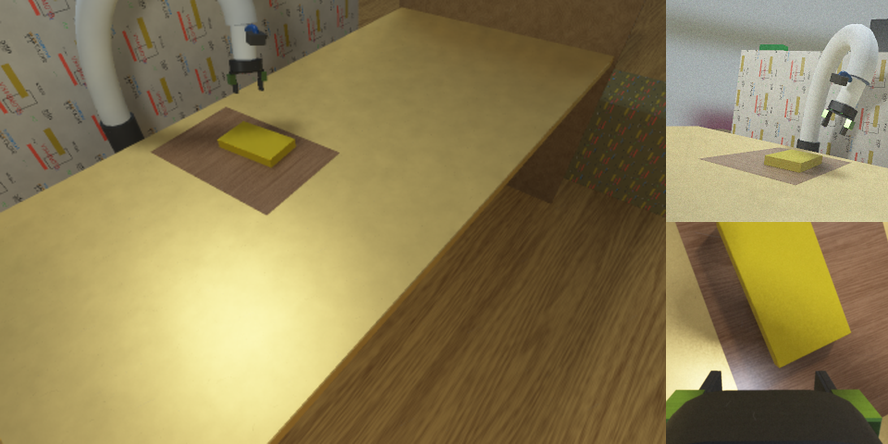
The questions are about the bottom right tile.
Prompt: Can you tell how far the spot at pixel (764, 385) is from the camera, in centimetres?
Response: 22.5 centimetres

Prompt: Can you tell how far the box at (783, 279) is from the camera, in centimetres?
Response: 20.1 centimetres

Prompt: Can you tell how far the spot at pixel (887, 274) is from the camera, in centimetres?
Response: 26.3 centimetres

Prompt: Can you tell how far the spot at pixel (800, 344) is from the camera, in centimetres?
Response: 20.9 centimetres

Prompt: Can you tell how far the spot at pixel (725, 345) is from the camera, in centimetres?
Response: 21.2 centimetres

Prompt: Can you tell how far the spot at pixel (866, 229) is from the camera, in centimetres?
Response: 25.2 centimetres

